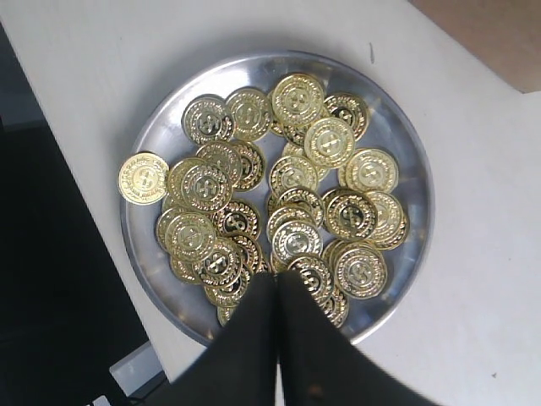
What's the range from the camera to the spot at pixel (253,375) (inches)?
The spot at pixel (253,375) sits about 2.7 in away.
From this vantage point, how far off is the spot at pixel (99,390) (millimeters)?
That's 452 mm.
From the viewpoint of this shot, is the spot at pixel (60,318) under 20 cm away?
No.
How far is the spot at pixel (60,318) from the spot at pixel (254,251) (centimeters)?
Estimated: 24.1 cm.
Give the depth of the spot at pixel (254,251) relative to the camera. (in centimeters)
Roughly 28.8 cm.
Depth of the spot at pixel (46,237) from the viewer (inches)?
Depth: 16.0 in.
